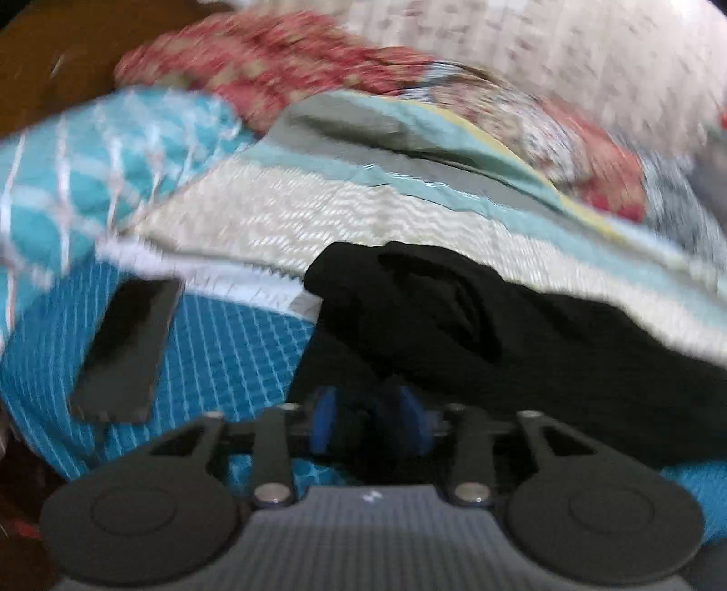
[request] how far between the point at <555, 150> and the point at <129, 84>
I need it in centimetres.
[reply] Approx. 105.6 centimeters.
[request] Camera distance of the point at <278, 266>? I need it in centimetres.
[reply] Approx. 34.5 centimeters.
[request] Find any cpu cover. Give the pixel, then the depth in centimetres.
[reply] I don't see any cpu cover in this image.
